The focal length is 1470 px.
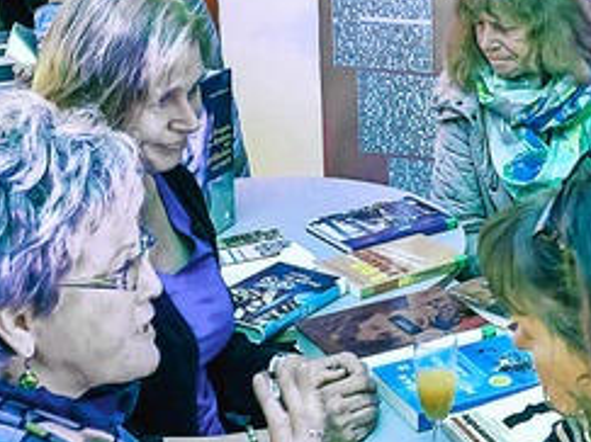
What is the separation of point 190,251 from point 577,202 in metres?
1.20

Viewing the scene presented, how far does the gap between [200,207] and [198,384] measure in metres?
0.35

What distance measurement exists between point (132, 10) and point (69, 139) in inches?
37.3

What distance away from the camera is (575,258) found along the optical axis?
60.4 inches

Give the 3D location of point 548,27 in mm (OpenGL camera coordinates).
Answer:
(524, 402, -3012)

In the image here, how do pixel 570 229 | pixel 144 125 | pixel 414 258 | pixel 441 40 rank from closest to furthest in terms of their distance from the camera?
pixel 570 229 → pixel 144 125 → pixel 414 258 → pixel 441 40

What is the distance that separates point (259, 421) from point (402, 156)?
5.78 feet

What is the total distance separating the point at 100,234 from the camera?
1.64 meters

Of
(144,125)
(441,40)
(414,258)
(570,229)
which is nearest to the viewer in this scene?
(570,229)

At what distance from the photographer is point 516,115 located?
3.12m

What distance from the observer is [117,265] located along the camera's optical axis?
65.7 inches

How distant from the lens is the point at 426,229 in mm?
3358

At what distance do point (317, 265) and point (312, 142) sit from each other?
1.41m

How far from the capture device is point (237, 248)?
3289mm

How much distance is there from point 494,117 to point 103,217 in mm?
1684

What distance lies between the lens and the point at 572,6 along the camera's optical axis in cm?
304

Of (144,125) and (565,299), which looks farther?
(144,125)

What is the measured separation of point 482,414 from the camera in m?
2.46

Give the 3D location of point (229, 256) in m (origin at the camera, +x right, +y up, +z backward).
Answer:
(-0.14, -0.08, -3.24)

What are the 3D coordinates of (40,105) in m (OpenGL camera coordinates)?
(-0.29, 0.13, -1.72)

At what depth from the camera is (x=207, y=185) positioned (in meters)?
3.31

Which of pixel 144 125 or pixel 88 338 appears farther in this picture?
pixel 144 125

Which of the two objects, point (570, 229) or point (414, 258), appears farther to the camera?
point (414, 258)
